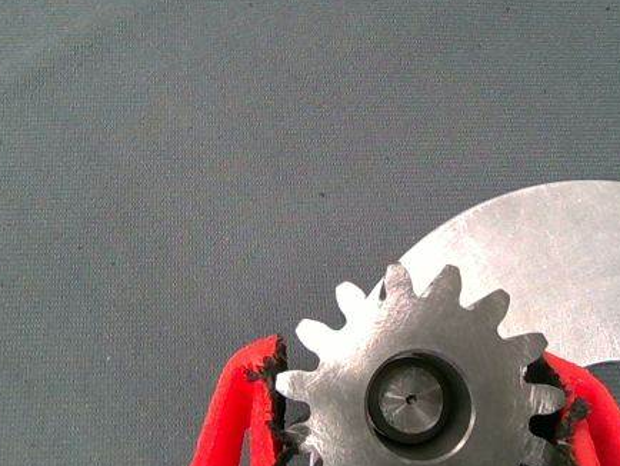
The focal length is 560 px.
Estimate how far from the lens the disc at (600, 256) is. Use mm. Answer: 119 mm
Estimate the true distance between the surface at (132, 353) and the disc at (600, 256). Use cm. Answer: 10.6 cm
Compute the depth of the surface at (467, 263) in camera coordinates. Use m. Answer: 0.121 m
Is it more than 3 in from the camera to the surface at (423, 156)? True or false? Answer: true
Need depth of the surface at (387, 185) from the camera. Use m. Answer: 0.134 m
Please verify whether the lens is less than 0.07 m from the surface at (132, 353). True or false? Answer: false
